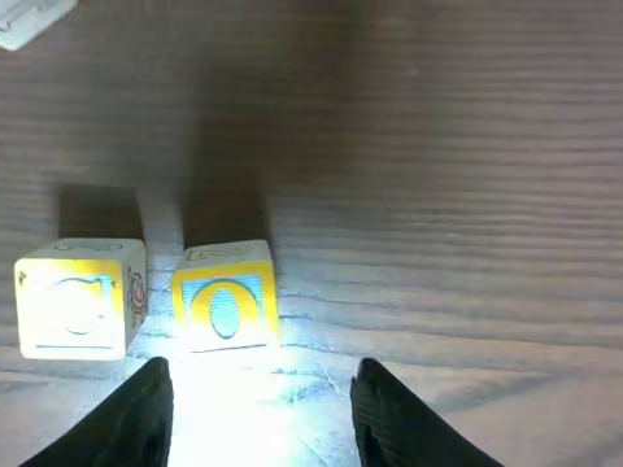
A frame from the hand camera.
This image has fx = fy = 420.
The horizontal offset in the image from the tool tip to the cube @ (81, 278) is 4.8 centimetres left.
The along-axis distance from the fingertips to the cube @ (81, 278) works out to 2.9 centimetres.
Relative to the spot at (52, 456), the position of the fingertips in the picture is higher.
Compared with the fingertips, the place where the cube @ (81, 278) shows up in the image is higher.
